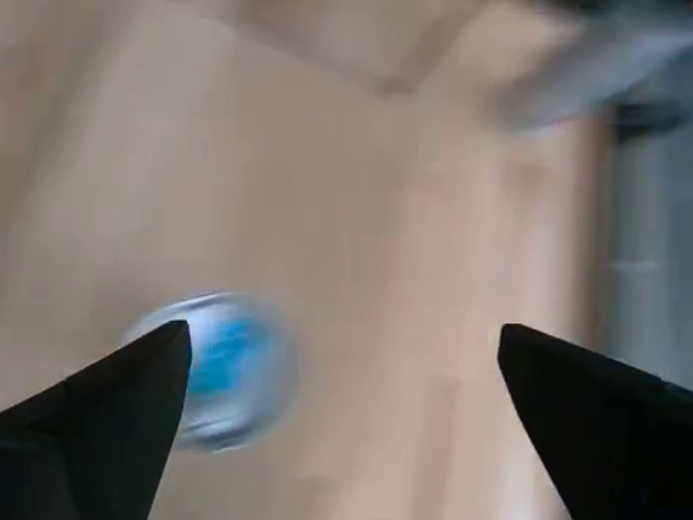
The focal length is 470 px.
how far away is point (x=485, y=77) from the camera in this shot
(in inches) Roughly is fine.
18 inches

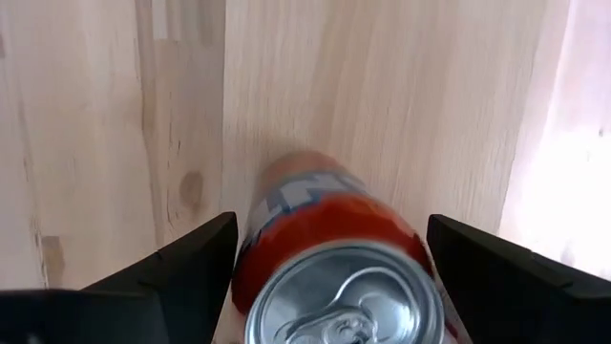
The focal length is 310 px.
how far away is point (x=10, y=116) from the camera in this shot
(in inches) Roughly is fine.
8 inches

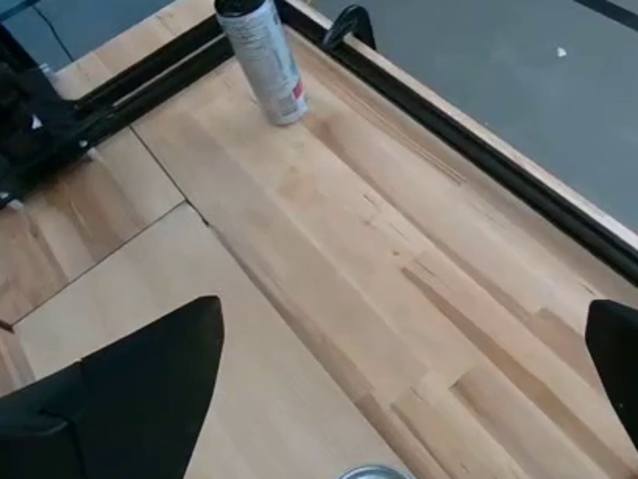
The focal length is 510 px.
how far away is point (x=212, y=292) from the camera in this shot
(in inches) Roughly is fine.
19 inches

